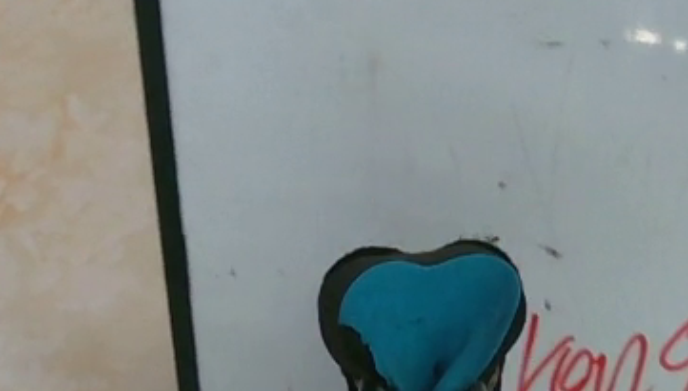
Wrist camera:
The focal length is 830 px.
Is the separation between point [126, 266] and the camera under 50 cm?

Yep

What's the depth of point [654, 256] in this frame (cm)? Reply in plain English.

Measured from the camera, point [654, 256] is 18.7 cm away.

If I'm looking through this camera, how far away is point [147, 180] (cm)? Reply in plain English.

Point [147, 180] lies at roughly 38.1 cm from the camera.

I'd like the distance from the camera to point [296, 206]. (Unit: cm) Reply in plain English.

From the lens, point [296, 206] is about 19.8 cm away.

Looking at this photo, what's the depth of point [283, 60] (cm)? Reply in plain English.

In this image, the depth of point [283, 60] is roughly 18.9 cm.

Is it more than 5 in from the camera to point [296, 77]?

Yep

